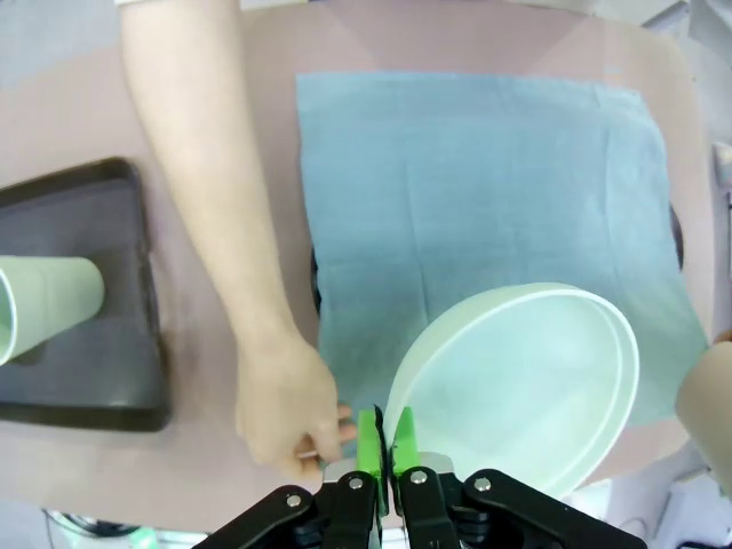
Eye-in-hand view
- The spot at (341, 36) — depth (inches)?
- 14.9 in
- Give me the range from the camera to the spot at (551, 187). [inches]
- 16.7 in
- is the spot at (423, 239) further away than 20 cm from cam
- yes
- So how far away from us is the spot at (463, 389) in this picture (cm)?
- 16.7 cm
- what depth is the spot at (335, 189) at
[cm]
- 38.7 cm
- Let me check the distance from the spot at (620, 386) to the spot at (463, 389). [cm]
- 7.4 cm
